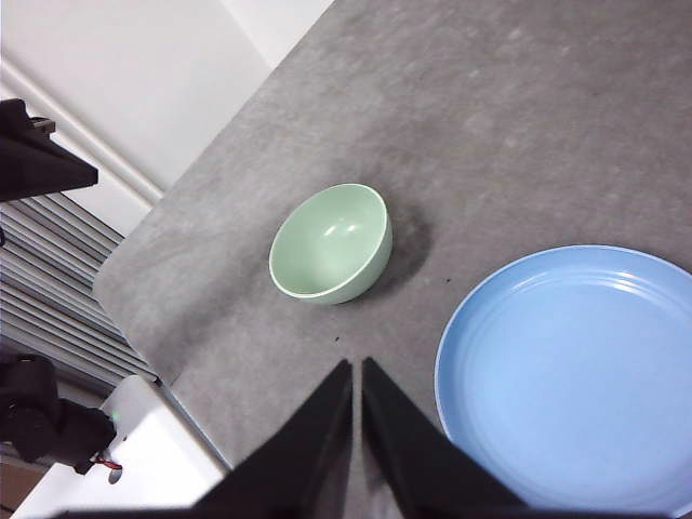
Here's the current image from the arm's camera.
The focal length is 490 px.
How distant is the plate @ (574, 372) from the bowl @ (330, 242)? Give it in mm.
296 mm

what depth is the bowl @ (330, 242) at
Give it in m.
0.56 m

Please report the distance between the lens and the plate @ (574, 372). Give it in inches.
14 in

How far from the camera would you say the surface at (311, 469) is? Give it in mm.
74 mm

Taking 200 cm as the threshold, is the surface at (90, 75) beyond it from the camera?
no

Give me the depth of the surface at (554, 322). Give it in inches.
15 in

